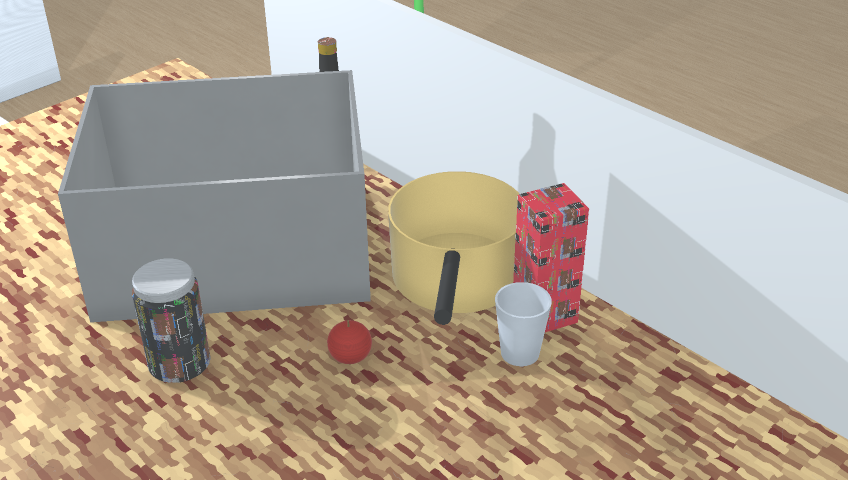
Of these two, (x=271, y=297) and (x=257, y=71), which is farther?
(x=257, y=71)

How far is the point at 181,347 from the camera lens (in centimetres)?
138.6

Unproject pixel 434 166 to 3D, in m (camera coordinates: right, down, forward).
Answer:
(0.021, -0.145, 2.113)

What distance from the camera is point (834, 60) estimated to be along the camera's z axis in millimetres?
3989

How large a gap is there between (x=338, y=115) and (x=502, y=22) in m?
2.697

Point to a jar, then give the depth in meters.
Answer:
(171, 320), 1.356 meters

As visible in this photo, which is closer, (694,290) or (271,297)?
(271,297)

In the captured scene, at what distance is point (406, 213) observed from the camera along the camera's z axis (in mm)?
1622

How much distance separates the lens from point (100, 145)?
164.8 centimetres

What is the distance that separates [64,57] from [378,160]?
7.474 feet

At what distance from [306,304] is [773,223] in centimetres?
69.3

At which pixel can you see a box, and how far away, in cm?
(552, 248), 141.3 cm

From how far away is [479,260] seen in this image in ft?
4.860

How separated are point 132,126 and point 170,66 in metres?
0.518

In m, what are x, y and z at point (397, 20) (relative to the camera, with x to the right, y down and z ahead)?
(-0.050, -0.410, 2.004)

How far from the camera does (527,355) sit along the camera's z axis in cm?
143.1

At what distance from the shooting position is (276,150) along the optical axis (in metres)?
1.732

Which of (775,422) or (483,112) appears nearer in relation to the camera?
(775,422)

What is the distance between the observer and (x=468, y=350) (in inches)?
57.94
